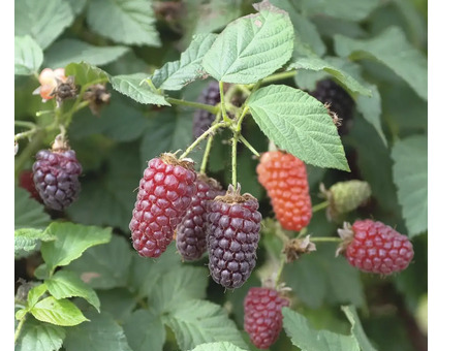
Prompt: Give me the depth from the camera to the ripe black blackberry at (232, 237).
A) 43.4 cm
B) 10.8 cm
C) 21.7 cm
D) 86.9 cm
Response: A)

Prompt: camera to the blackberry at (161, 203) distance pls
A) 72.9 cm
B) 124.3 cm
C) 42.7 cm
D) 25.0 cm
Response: C)

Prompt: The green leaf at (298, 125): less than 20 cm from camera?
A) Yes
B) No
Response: B)

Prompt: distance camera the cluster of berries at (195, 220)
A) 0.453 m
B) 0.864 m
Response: A)

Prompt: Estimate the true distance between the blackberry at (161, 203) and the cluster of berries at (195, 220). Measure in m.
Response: 0.030 m

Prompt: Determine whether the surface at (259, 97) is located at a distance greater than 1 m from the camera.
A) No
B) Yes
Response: A)

